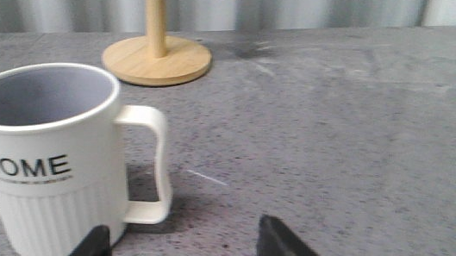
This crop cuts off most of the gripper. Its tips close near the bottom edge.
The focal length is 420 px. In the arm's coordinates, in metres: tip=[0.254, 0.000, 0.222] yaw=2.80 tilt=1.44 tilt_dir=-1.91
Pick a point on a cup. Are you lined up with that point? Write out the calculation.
Cup: pixel (39, 149)
Where the gripper would land if lowered vertically: below the picture
Offset right in the picture ≈ -0.067 m
Offset up in the picture ≈ 0.083 m
Picture right, in the arm's axes = (cos(yaw), sin(yaw)) = (cos(2.80), sin(2.80)) = (-0.942, 0.335)
Picture up, in the arm's axes = (-sin(yaw), cos(yaw)) = (-0.335, -0.942)
Move = offset right * picture right + offset up * picture up = -0.067 * (-0.942, 0.335) + 0.083 * (-0.335, -0.942) = (0.035, -0.101) m
Target = tip + move = (0.254, 0.000) + (0.035, -0.101) = (0.289, -0.101) m
Length of the move = sqrt(0.035^2 + (-0.101)^2) = 0.107 m
Lined up (within 0.02 m)? 0.107 >= 0.02, so no
